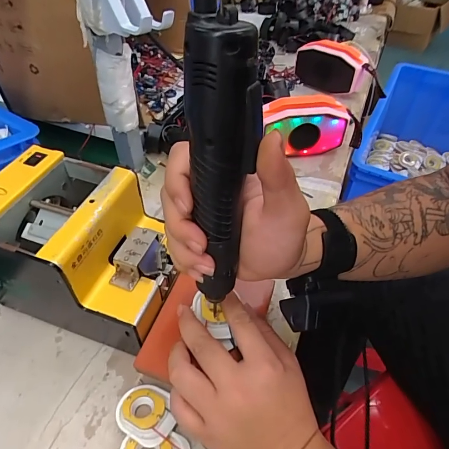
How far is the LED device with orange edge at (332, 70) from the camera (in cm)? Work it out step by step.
Opposite edges: (295, 65), (369, 65)
True span ≈ 15.9 cm
Span in pixels = 369 - 295 = 74 px
Focal length ≈ 340 px
Distance from the camera = focal length × true span / span in pixels = 340 × 15.9 / 74 = 73.1 cm
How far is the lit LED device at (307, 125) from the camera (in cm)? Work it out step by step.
Opposite edges: (263, 118), (352, 118)
True span ≈ 15.0 cm
Span in pixels = 352 - 263 = 89 px
Distance from the camera = focal length × true span / span in pixels = 340 × 15.0 / 89 = 57.3 cm
